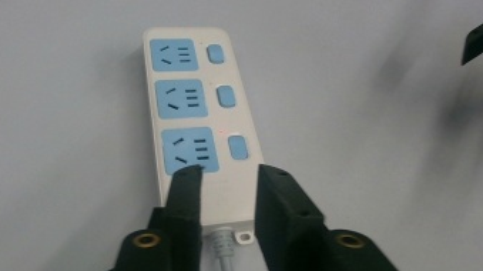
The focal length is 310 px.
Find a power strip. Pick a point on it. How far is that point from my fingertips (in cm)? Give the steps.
Where the fingertips would meet: at (227, 191), depth ≈ 11.4 cm
Power strip: at (204, 130), depth ≈ 20.9 cm
Forward = object depth - fingertip depth = 20.9 - 11.4 = 9.5 cm
Right of the fingertips ≈ -0.7 cm
Down from the fingertips ≈ -3.5 cm
Straight-line distance = √(forward² + right² + down²) = √(9.5² + (-0.7)² + (-3.5)²) = 10.1 cm
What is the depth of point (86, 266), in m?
0.190
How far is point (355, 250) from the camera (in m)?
0.068
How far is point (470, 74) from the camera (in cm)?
31.6
